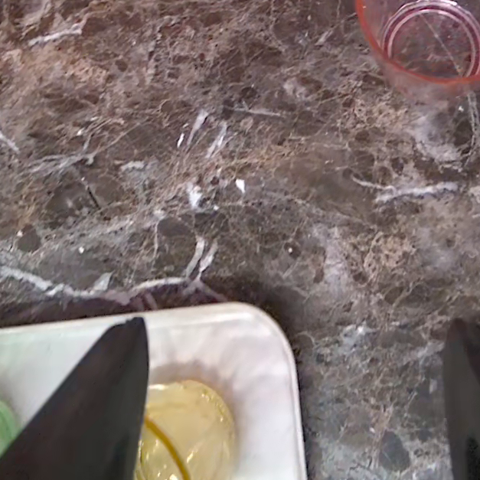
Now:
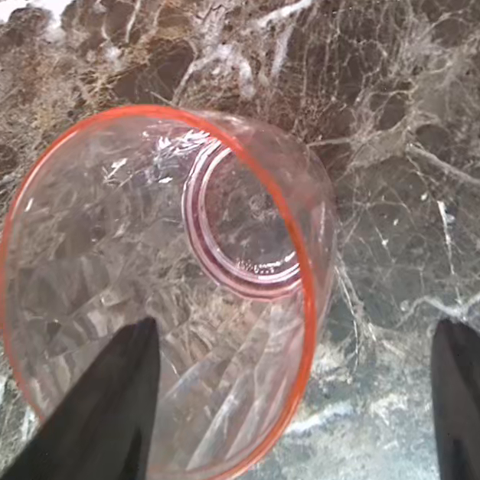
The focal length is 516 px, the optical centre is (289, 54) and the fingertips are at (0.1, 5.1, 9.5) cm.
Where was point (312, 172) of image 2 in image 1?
[476, 40]
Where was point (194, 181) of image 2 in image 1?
[391, 24]
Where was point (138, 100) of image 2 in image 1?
out of view
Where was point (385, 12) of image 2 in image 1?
out of view
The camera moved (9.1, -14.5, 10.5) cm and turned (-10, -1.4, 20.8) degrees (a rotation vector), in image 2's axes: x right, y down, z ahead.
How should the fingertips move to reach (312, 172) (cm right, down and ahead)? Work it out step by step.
Same point in image 1: (476, 40)
Lens distortion: small
Corrected for the turn = (476, 40) rotated by (10, 1.4, -20.8) degrees = (462, -121)
Shift in y = -121 - 172 = -293 px
Pixels from centre = -121 - 54 = -175 px
Depth = (focal length * move down - pixels from centre * move ahead) / shift = (516 * (-14.5) - (-175) * 10.5) / (-293) = (-7482 - (-1837.5)) / (-293) = -5644.5 / (-293) = 19.3 cm
Right of the camera ~ 0.9 cm
Down from the camera ~ 4.1 cm
From the fingertips = (right, down, depth) - fingertips = (0.9, 4.1, 19.3) - (0.1, 5.1, 9.5) = (0.8, -1.0, 9.8) cm
Between the fingers? no
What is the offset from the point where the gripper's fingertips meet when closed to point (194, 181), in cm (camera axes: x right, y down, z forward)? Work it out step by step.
Same point in image 1: (391, 24)
Lens distortion: small
Corrected for the turn = (391, 24) rotated by (10, 1.4, -20.8) degrees = (373, -105)
Shift in y = -105 - 181 = -286 px
Pixels from centre = -105 - 54 = -159 px
Depth = (focal length * move down - pixels from centre * move ahead) / shift = (516 * (-14.5) - (-159) * 10.5) / (-286) = (-7482 - (-1669.5)) / (-286) = -5812.5 / (-286) = 20.3 cm
Right of the camera ~ -3.7 cm
Down from the camera ~ 4.7 cm
From the fingertips = (right, down, depth) - fingertips = (-3.7, 4.7, 20.3) - (0.1, 5.1, 9.5) = (-3.8, -0.4, 10.8) cm
Between the fingers? no
